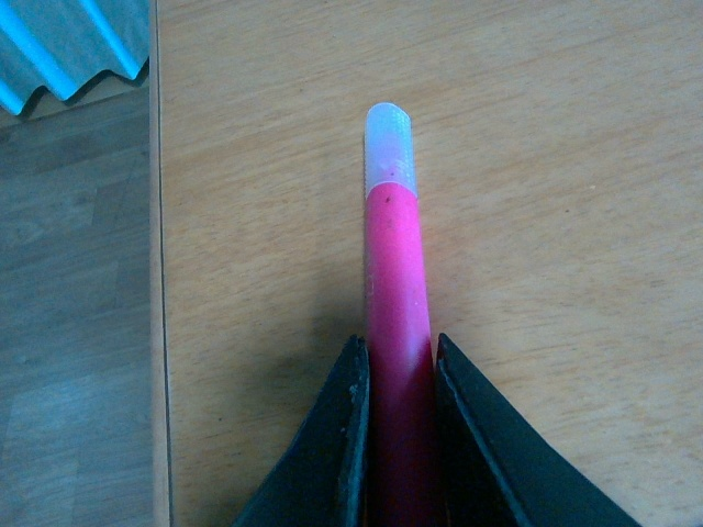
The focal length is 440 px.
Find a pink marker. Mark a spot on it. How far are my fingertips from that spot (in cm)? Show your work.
Where the fingertips would meet: at (389, 362), depth ≈ 10.2 cm
Pink marker: at (406, 499), depth ≈ 7.8 cm
Forward = object depth − fingertip depth = 7.8 − 10.2 = -2.4 cm
Right of the fingertips ≈ 0.1 cm
Down from the fingertips ≈ 1.9 cm
Straight-line distance = √(forward² + right² + down²) = √((-2.4)² + 0.1² + 1.9²) = 3.1 cm
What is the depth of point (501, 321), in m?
0.113
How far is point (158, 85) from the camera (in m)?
0.201
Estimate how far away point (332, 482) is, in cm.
6.1
